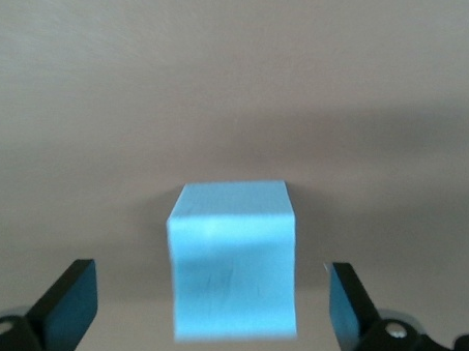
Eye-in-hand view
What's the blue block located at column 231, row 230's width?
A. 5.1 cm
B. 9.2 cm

A

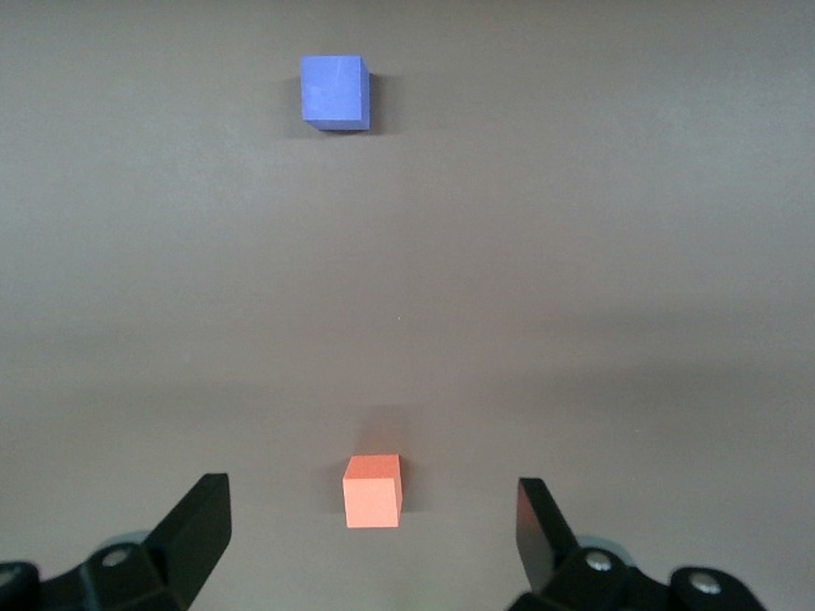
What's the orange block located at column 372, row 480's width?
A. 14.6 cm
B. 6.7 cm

B

